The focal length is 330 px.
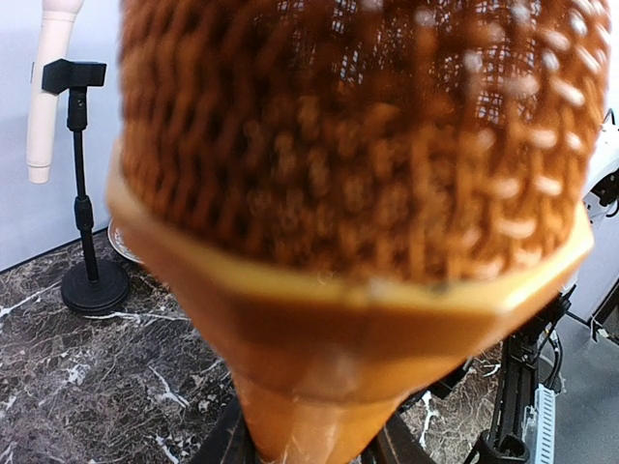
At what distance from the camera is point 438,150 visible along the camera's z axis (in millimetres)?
42

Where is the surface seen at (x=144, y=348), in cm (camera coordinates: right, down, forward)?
(-19.6, 14.4, 36.6)

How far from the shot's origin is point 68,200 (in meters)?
0.472

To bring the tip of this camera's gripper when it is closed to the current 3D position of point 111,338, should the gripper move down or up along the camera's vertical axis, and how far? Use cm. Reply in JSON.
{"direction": "down", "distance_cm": 8.0}

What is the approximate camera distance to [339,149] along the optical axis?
1.65 inches

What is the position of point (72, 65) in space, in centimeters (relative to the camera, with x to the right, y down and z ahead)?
(-22.7, -16.7, 24.5)

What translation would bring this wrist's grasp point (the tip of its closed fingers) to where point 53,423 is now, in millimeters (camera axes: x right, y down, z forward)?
(-265, 148, 150)

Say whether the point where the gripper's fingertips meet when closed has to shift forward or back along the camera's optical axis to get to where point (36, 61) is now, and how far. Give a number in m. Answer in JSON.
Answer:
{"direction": "forward", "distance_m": 0.124}

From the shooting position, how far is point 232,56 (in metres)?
0.039

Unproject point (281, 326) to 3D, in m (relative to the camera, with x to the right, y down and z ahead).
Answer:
(-0.003, 0.013, 0.047)

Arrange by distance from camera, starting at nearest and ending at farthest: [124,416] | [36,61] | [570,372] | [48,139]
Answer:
1. [36,61]
2. [48,139]
3. [124,416]
4. [570,372]

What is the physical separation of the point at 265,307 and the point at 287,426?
2.9 centimetres

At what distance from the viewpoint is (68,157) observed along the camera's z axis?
438mm

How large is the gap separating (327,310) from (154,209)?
3.1 centimetres

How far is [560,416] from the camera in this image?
37.5cm

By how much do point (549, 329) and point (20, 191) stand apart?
961mm

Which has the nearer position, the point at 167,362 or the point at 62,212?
the point at 167,362

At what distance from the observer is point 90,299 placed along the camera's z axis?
384mm

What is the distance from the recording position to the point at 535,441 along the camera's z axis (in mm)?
334

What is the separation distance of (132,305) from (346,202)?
0.458 metres

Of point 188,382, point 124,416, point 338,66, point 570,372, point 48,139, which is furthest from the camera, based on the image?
point 570,372

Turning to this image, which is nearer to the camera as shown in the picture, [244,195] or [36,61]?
[244,195]

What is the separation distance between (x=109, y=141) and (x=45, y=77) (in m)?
0.291

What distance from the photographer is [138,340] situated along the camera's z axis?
0.374 m

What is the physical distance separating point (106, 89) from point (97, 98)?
0.022 meters

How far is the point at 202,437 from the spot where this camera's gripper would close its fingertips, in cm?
27.7

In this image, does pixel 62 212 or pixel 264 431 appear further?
pixel 62 212
